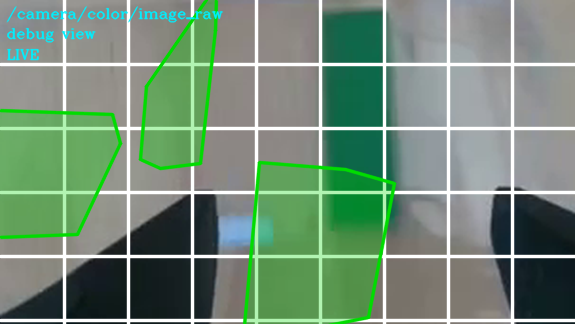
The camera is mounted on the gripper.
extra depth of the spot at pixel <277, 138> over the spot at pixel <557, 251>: 15.4 cm
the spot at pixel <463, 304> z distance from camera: 21.7 cm
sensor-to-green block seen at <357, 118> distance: 23.2 cm
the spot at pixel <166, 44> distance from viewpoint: 24.8 cm
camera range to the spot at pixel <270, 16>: 24.4 cm
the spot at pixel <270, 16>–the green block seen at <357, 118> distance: 5.5 cm
